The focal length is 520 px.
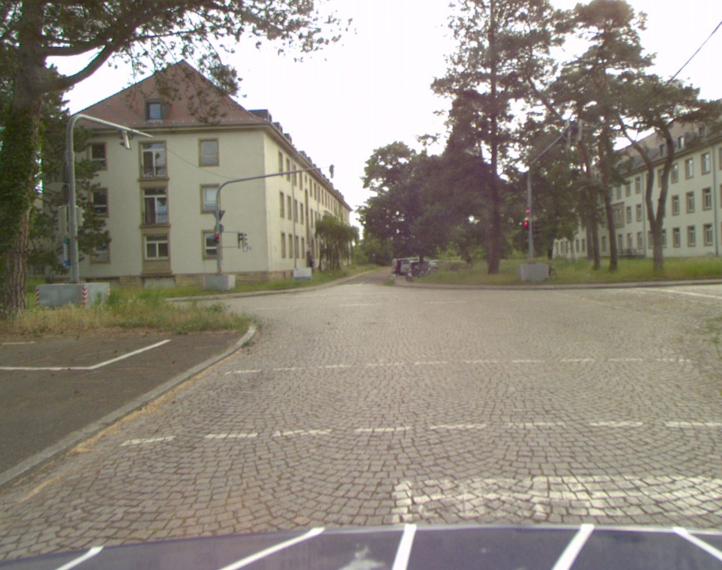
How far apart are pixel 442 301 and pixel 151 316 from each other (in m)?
10.1

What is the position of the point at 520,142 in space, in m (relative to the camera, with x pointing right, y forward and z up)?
(9.25, 28.86, 8.13)

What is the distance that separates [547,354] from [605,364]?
1.17 meters

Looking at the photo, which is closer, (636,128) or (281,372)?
(281,372)

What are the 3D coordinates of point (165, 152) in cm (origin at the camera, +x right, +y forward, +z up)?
(-1601, 4526, 1115)

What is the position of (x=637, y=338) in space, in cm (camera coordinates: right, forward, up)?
(542, 977, -104)

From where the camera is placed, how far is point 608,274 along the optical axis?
30.5 metres

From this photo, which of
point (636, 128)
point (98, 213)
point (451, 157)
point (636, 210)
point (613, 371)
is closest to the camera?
point (613, 371)

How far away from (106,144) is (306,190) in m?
19.6

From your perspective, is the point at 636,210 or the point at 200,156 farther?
the point at 636,210

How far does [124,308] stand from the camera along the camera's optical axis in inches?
583

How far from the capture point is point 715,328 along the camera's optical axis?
11012 millimetres

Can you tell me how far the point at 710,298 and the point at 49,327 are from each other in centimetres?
1964

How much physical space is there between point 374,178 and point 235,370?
136ft

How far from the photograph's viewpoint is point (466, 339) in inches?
413

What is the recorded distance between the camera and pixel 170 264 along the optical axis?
40.9 m

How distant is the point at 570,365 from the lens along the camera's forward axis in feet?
25.2

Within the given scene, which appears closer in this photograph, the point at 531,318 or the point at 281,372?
the point at 281,372

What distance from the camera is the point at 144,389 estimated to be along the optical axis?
7.66 metres

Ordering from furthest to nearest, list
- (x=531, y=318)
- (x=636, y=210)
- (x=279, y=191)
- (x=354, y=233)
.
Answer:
(x=636, y=210) > (x=354, y=233) > (x=279, y=191) > (x=531, y=318)

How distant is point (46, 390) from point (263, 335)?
5.59 m

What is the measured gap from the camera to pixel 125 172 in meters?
40.8

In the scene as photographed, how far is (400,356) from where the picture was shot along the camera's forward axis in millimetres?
8997
